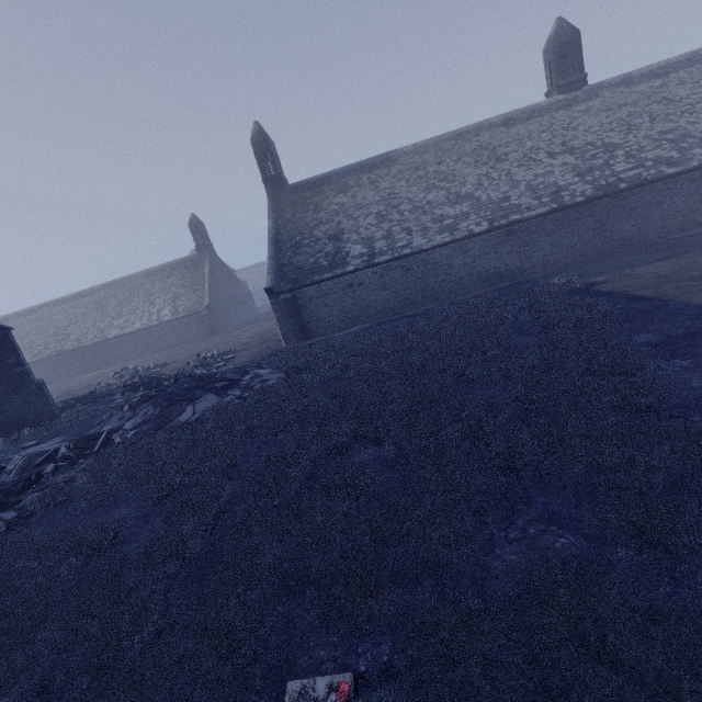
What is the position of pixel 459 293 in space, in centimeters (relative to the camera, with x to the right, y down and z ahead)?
(565, -301, 1836)

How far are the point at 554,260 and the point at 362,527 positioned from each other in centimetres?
1806

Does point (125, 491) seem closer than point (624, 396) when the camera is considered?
No

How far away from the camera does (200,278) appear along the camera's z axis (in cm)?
3797

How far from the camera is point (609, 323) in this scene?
8.43 metres

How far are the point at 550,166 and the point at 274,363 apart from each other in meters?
17.5

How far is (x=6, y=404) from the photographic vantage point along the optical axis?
15.2 meters

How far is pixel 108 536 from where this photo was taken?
5.88m

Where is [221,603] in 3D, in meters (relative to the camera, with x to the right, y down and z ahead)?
(-1.40, 2.72, 3.78)

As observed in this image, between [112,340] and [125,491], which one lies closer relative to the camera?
[125,491]

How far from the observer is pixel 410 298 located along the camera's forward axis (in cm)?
1853

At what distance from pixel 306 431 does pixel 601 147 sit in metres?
21.7

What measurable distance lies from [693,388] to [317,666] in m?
6.52

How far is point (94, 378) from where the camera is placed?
30938 millimetres

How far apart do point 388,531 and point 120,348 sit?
41.2m

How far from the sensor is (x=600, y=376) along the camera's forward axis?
5.73m

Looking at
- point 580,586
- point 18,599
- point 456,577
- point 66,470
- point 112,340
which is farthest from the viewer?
point 112,340

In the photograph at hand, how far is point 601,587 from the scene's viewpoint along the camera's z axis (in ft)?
9.44

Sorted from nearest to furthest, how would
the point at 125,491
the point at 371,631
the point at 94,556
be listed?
the point at 371,631 < the point at 94,556 < the point at 125,491

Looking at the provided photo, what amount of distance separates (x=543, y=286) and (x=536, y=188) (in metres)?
7.73

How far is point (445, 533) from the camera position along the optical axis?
157 inches

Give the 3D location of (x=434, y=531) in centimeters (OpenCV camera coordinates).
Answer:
(95, 204, 397)

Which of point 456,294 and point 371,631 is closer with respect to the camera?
point 371,631
